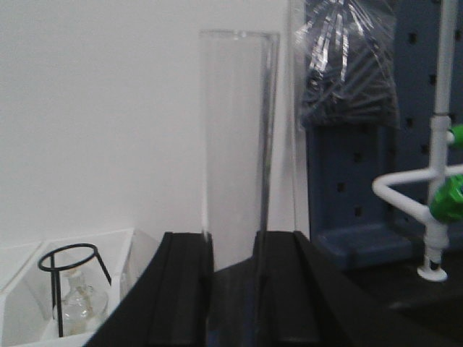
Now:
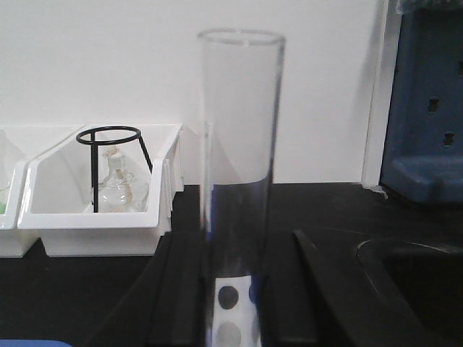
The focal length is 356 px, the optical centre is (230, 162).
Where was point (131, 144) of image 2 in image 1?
[89, 262]
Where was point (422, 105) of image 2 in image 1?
[332, 188]
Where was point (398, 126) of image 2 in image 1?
[317, 207]
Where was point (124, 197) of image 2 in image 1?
[85, 312]
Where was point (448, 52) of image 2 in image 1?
[344, 146]
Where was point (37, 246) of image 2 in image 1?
out of view
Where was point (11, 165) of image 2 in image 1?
out of view
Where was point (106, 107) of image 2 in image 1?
[61, 222]
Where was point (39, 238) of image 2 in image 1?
out of view
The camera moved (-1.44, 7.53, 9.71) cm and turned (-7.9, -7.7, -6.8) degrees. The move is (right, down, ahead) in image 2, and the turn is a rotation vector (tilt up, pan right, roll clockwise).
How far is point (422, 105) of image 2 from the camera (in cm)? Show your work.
Match in image 1: (332, 188)
Lens distortion: small
With the camera's turn undone = (332, 188) rotated by (7.9, 7.7, 6.8) degrees = (385, 154)
Disparity in y = 154 - 105 = 49 px
Pixels from centre = 154 - 162 = -8 px
Depth = (focal length * move down - pixels from centre * move ahead) / disparity = (356 * 7.53 - (-8) * 9.71) / 49 = (2680.68 - (-77.68)) / 49 = 2758.36 / 49 = 56.3 cm
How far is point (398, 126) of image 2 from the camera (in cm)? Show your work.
Match in image 1: (317, 207)
Lens distortion: small
With the camera's turn undone = (317, 207) rotated by (7.9, 7.7, 6.8) degrees = (365, 172)
Disparity in y = 172 - 126 = 46 px
Pixels from centre = 172 - 162 = 10 px
Depth = (focal length * move down - pixels from centre * move ahead) / disparity = (356 * 7.53 - 10 * 9.71) / 46 = (2680.68 - 97.1) / 46 = 2583.58 / 46 = 56.2 cm
